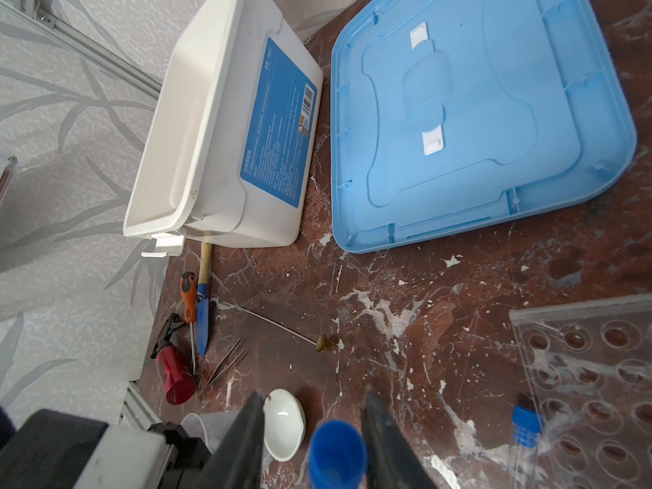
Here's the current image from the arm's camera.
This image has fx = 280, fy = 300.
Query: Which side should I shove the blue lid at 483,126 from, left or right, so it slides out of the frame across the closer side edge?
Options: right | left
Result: left
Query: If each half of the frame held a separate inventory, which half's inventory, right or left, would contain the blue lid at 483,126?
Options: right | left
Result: right
